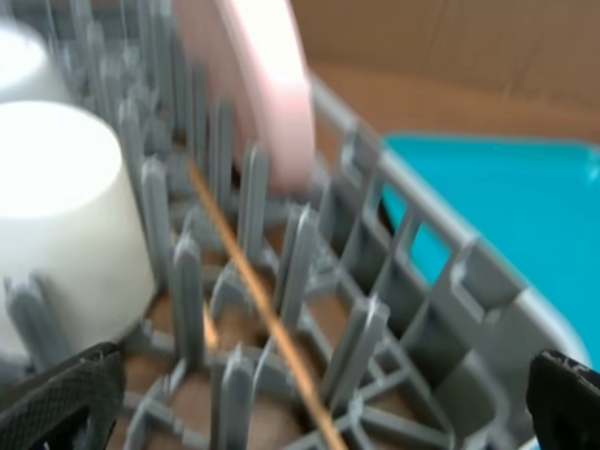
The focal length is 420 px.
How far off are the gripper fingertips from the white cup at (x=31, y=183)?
The gap is 10.8 cm.
